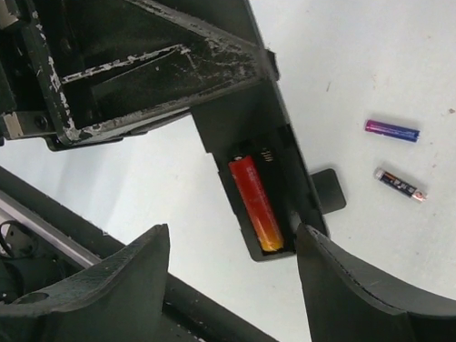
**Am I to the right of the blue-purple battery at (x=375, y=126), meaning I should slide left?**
No.

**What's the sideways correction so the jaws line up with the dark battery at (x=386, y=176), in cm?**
Right by 12.8 cm.

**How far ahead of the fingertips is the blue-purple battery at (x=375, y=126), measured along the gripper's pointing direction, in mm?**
153 mm.

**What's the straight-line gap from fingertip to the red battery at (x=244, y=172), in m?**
0.026 m.

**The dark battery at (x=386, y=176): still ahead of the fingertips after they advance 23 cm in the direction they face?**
No.

